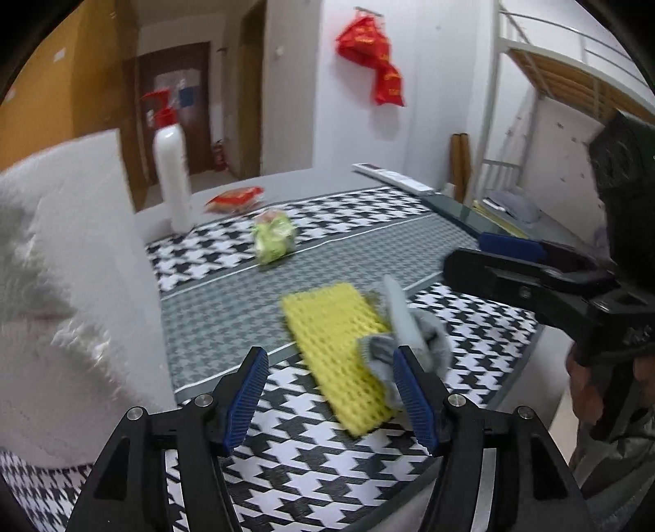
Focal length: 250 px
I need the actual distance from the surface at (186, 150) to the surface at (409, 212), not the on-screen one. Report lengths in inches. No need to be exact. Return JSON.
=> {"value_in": 144}
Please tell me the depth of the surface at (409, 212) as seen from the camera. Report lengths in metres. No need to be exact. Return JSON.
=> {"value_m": 0.38}
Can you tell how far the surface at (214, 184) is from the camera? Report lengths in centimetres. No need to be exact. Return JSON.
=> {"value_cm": 262}
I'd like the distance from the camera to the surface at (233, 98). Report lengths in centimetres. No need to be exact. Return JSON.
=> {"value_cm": 211}
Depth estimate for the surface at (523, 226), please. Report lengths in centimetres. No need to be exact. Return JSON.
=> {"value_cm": 110}
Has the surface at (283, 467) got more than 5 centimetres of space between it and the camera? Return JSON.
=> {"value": true}
